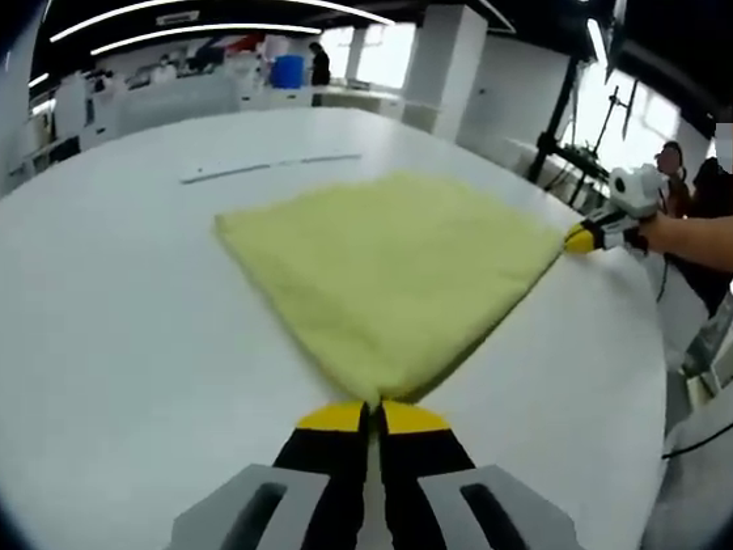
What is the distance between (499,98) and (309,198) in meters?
4.774

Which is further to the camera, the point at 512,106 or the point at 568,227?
the point at 512,106

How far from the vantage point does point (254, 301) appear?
0.573 ft

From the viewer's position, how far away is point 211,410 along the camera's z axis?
0.375ft

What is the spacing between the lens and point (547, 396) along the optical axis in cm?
14.4

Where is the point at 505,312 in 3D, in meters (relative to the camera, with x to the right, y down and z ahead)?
(0.110, 0.029, 0.200)

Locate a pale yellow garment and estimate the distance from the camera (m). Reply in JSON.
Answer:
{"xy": [386, 270], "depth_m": 0.210}

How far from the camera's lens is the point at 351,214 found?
0.268m

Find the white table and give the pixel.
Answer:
[100, 345]

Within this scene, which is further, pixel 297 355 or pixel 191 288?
pixel 191 288

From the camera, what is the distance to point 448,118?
3552 millimetres

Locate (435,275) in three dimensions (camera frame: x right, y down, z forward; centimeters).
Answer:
(5.4, 0.0, 21.6)

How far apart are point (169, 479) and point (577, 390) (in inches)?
10.32

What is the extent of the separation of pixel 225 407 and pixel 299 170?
327 mm

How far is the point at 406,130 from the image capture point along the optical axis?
0.756m

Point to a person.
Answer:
(707, 198)

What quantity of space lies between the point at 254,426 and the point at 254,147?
1.536ft

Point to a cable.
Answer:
(728, 427)

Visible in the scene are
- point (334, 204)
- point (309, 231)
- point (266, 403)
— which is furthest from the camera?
point (334, 204)

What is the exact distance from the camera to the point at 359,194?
30.7cm

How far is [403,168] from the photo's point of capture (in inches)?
17.28
